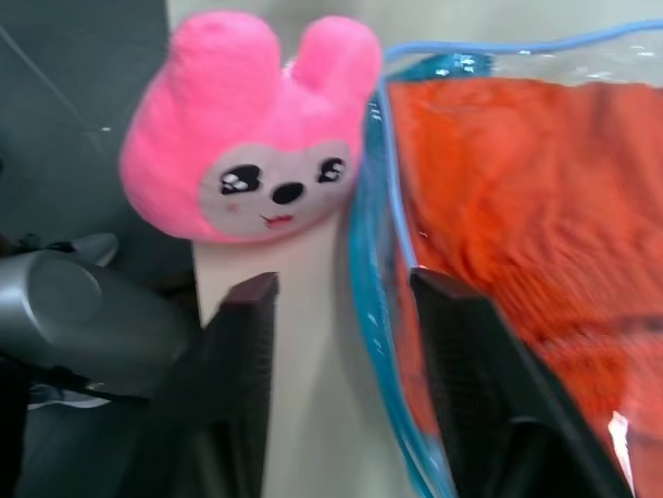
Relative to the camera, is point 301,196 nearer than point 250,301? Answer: no
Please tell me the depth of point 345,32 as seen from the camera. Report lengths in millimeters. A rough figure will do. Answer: 149 mm
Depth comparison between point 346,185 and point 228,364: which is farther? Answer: point 346,185
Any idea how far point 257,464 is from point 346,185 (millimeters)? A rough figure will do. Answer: 133 mm
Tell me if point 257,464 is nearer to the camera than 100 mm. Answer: yes
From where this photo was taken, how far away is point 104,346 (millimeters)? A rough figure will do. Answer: 330 mm
